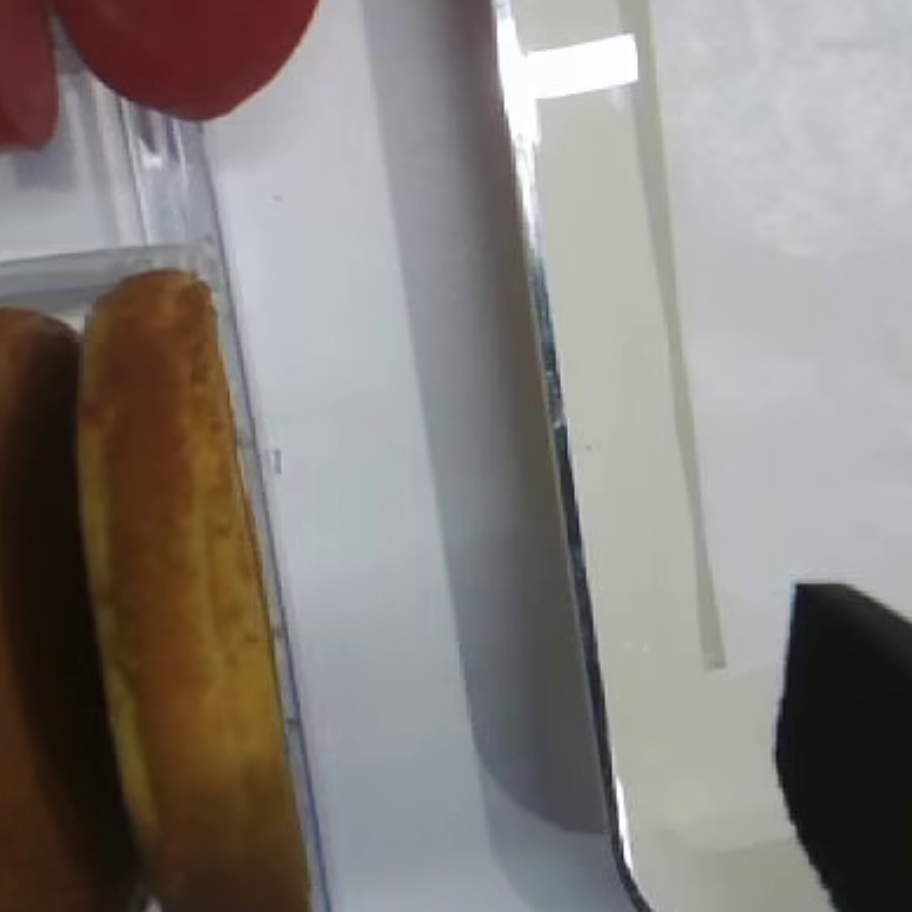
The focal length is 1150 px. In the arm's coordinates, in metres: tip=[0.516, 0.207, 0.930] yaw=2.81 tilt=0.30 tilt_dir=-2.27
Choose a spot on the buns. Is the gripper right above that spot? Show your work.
Buns: at (179, 643)
Spot straight below the gripper: (320, 485)
Offset right in the image: about -0.021 m
Offset up in the image: about 0.003 m
Image right, in the arm's axes = (cos(yaw), sin(yaw)) = (cos(2.81), sin(2.81)) = (-0.946, 0.326)
Image up, in the arm's axes = (-sin(yaw), cos(yaw)) = (-0.326, -0.946)
Move = offset right * image right + offset up * image up = -0.021 * (-0.946, 0.326) + 0.003 * (-0.326, -0.946) = (0.019, -0.010) m
Goal = tip + move = (0.516, 0.207) + (0.019, -0.010) = (0.535, 0.197) m
Distance to move = sqrt(0.019^2 + (-0.010)^2) = 0.021 m
Lined up (within 0.02 m)? 0.021 >= 0.02, so no
